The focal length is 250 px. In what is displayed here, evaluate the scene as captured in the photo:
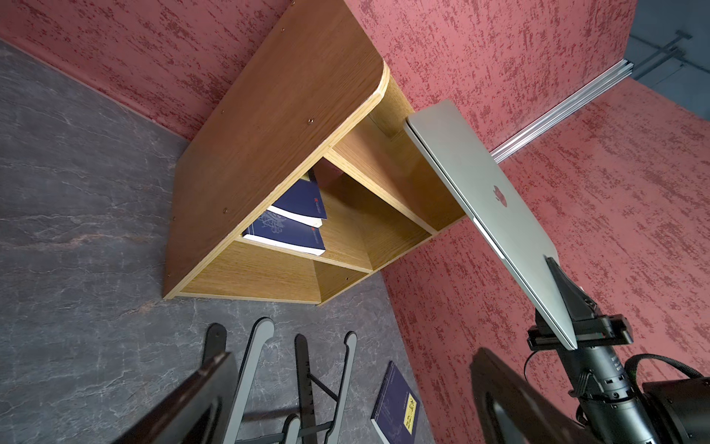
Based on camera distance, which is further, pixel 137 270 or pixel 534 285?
pixel 137 270

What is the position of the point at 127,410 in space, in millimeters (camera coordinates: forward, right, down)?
(275, -249, 197)

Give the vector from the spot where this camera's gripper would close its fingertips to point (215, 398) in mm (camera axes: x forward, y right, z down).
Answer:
(-14, -45, 4)

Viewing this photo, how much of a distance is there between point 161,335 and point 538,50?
3.106 ft

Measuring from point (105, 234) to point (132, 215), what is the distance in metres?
0.04

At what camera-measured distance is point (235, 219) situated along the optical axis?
0.29 metres

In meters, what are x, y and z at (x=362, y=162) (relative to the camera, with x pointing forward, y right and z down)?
(0.296, 0.011, -0.064)

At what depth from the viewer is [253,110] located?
33.0cm

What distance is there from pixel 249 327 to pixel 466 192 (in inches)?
15.85

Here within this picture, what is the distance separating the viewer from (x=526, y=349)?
67.7cm

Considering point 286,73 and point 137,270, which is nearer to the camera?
point 286,73

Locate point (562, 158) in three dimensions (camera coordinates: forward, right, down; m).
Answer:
(0.764, 0.647, -0.176)

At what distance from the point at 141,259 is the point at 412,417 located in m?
0.70

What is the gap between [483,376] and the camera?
86mm

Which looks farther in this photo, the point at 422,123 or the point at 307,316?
the point at 307,316

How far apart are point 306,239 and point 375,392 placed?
0.44m

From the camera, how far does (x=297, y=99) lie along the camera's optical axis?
26.9cm

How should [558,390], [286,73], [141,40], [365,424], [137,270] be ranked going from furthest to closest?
1. [558,390]
2. [365,424]
3. [141,40]
4. [137,270]
5. [286,73]

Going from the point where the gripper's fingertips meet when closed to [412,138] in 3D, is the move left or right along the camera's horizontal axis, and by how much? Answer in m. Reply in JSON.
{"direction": "right", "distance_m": 0.064}

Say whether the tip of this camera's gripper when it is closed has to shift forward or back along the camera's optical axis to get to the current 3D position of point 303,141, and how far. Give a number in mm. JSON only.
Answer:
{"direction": "forward", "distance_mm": 147}

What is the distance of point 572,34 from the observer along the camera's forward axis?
1.999 ft

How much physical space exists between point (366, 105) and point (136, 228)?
39.1 centimetres

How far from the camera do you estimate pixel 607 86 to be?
0.74m

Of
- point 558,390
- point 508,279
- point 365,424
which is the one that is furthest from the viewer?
point 508,279

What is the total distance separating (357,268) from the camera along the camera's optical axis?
486mm

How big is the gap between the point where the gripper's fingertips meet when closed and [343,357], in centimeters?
54.3

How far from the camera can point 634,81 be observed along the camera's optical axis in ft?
2.34
